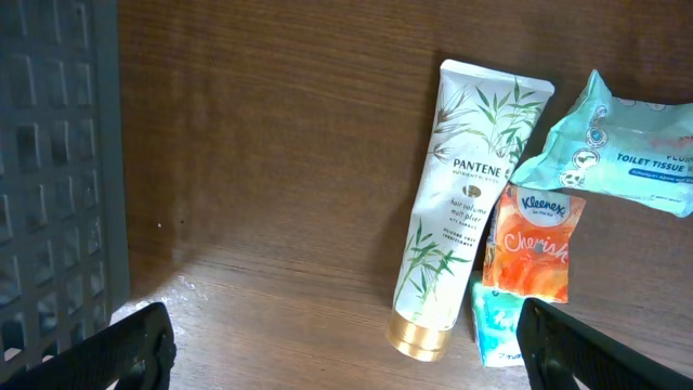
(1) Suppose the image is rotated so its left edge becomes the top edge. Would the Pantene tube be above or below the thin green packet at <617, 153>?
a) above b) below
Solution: a
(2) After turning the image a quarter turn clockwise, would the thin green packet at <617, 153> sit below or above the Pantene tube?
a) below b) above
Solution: a
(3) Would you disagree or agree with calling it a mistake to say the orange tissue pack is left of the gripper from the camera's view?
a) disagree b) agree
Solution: b
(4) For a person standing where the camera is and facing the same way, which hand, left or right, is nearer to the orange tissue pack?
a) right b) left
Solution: a
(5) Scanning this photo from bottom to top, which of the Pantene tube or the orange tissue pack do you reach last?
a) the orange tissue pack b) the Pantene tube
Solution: b
